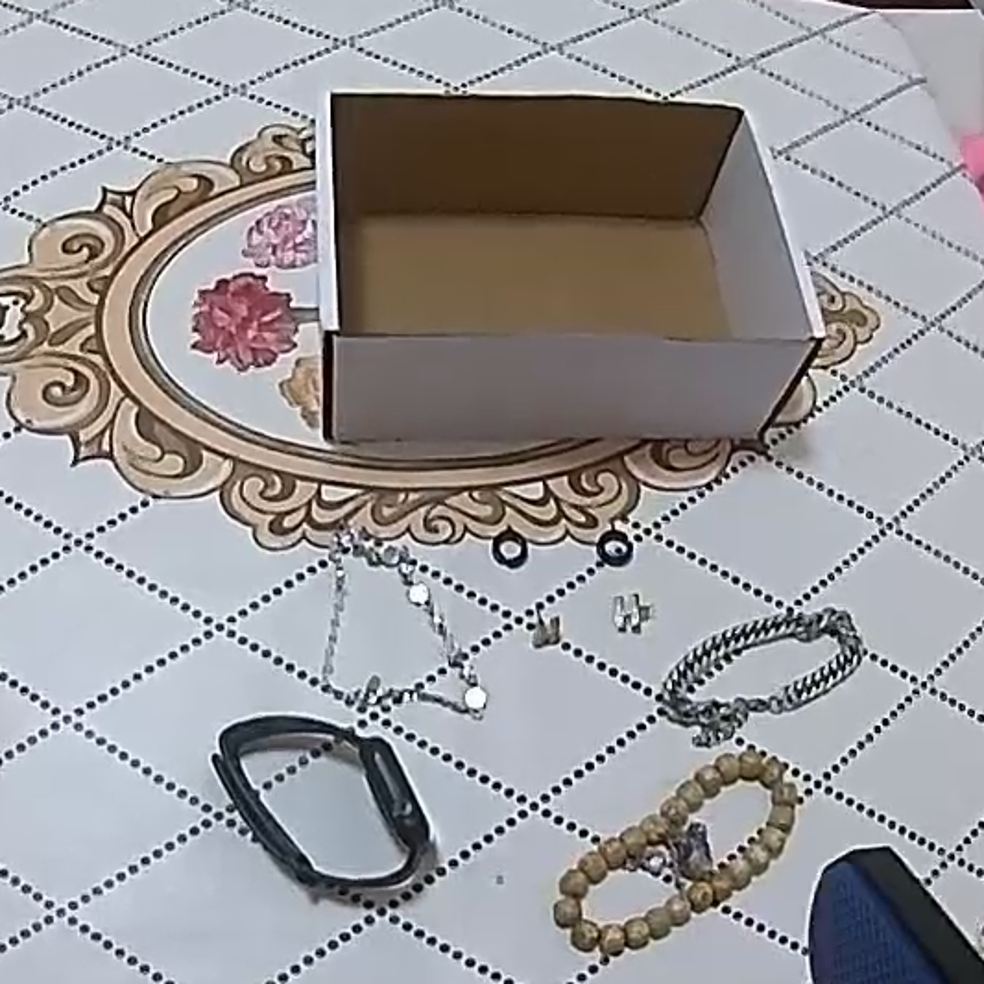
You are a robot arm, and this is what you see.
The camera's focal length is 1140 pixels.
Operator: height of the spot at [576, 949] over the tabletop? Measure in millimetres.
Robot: 0
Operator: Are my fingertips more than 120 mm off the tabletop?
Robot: yes
